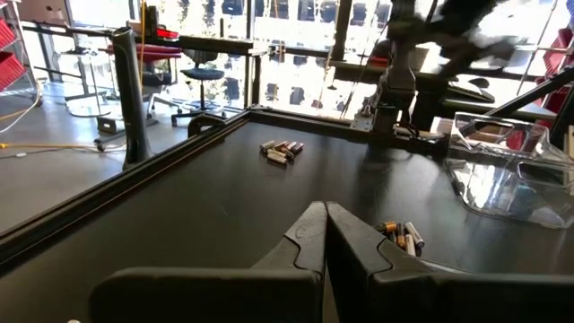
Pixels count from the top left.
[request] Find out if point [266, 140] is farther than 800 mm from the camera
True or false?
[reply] false
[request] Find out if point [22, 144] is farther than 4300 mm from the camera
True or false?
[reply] false
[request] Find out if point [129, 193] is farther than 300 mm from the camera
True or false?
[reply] true
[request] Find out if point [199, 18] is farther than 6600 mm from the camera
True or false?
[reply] false
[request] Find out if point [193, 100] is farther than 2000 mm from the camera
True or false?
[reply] true
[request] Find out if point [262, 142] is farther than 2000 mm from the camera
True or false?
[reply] false
